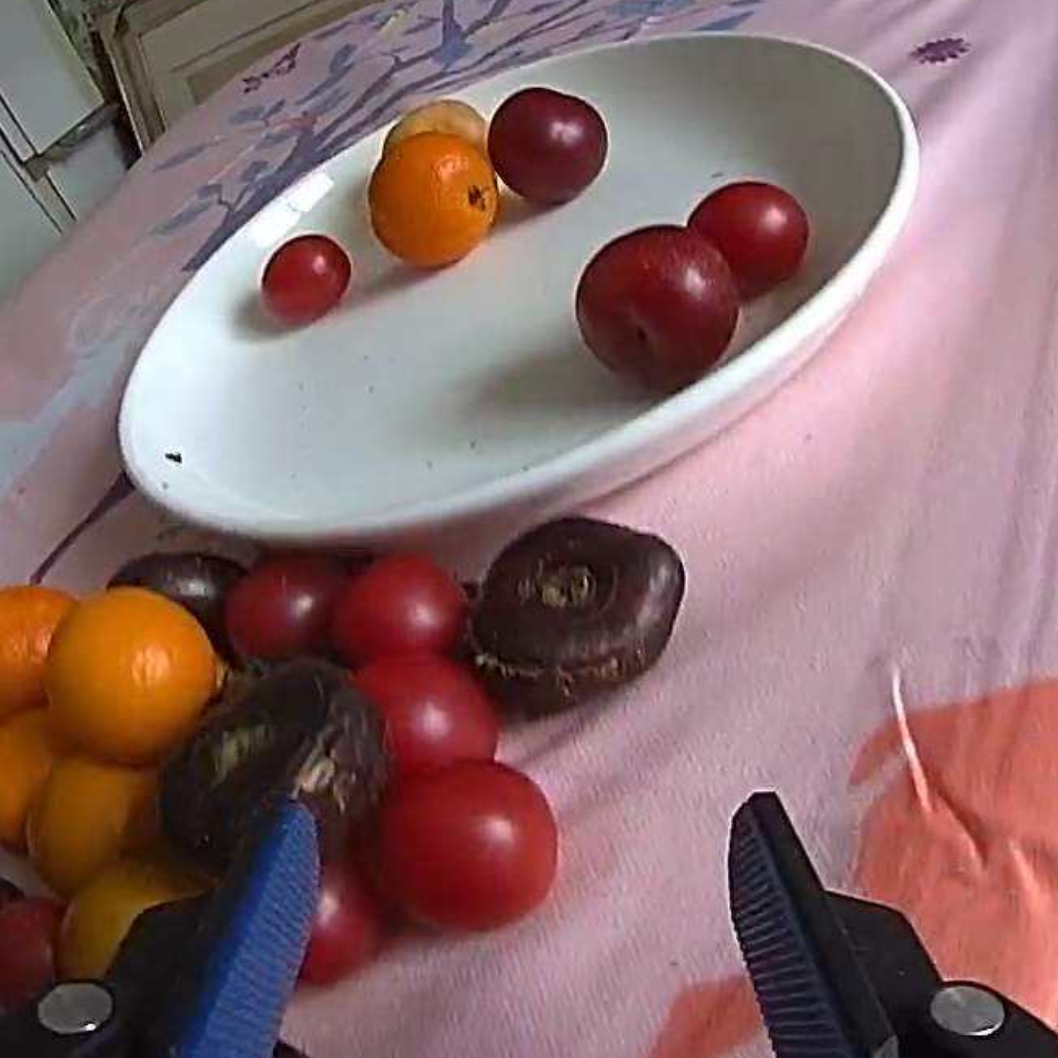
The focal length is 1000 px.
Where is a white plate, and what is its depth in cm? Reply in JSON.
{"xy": [452, 392], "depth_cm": 28.6}
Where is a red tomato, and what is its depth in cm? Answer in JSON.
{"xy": [470, 832], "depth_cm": 16.0}
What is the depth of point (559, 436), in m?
0.25
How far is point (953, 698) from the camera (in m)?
0.17
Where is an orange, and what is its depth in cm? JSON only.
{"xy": [434, 194], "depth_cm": 32.0}
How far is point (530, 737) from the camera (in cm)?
19.7
